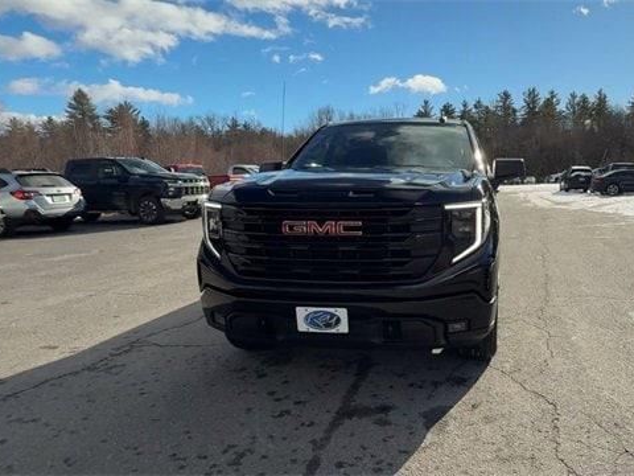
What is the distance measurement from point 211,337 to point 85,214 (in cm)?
1448

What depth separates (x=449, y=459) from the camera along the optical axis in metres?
2.97

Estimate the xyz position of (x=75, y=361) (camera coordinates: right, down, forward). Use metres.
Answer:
(-1.90, 0.98, 4.73)

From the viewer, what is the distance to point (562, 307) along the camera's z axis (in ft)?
19.5

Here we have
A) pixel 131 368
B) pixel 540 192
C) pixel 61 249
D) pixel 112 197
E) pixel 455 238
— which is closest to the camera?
pixel 455 238

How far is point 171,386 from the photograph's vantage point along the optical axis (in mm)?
4087

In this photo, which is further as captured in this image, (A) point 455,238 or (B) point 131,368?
(B) point 131,368

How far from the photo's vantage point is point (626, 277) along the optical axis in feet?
24.5

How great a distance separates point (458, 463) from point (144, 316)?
13.1 feet

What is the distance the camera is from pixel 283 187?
147 inches

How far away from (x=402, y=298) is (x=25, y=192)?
13845 millimetres

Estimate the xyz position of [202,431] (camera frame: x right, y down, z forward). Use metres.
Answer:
(-0.65, 1.11, 3.38)

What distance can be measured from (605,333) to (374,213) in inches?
111

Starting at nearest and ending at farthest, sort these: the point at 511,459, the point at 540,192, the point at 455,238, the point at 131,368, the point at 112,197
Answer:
1. the point at 511,459
2. the point at 455,238
3. the point at 131,368
4. the point at 112,197
5. the point at 540,192

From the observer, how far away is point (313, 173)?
167 inches

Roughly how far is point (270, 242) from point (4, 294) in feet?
17.6

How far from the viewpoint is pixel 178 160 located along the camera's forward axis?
48.1 metres

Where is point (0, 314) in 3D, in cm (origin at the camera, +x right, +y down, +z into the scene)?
(-339, 82, 647)

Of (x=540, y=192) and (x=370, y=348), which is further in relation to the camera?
(x=540, y=192)

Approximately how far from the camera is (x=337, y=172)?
14.0ft

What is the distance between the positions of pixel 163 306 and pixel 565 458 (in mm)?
4644

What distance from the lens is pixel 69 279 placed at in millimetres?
8439

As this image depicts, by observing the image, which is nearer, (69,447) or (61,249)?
(69,447)
